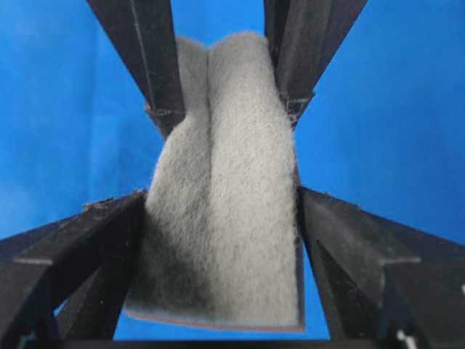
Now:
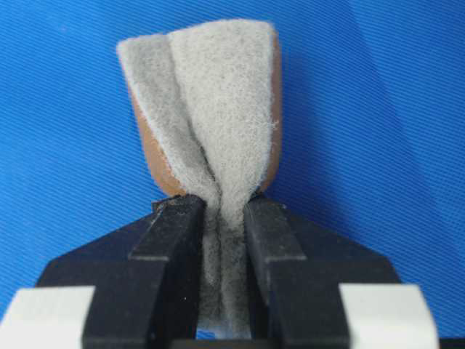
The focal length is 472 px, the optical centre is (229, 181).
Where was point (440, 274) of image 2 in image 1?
out of view
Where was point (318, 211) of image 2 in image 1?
out of view
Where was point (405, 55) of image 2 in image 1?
out of view
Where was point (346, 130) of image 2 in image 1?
out of view
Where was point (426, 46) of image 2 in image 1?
out of view
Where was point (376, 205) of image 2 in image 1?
out of view
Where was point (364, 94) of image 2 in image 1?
out of view
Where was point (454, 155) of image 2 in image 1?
out of view
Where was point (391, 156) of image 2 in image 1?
out of view
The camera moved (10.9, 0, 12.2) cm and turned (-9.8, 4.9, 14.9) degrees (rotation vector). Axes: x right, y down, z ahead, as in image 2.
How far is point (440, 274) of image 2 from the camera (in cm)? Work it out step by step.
Same point in image 1: out of view, so can't triangulate
Depth ≈ 16.5 cm
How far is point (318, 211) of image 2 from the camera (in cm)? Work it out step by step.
Same point in image 1: out of view, so can't triangulate
Depth ≈ 17.0 cm
